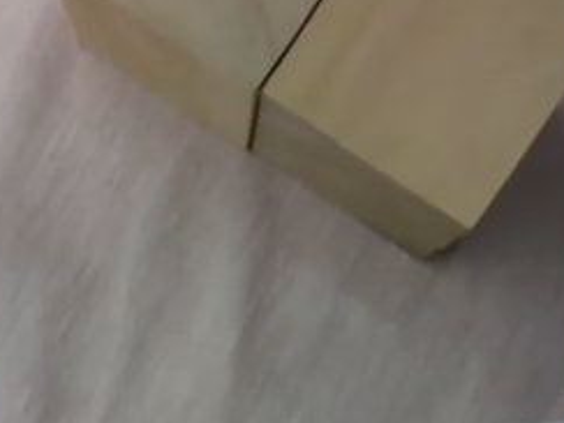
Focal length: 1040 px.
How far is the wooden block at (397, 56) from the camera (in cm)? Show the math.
Physical size ≈ 5.7 cm
Opposite edges: (319, 4), (527, 143)
Apparent size = sqrt((527 - 319)^2 + (143 - 4)^2) = 250 px
Depth = focal length * physical size / apparent size = 1040 * 5.7 / 250 = 23.7 cm
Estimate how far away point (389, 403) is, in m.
0.30
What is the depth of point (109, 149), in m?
0.30
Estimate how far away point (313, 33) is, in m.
0.24
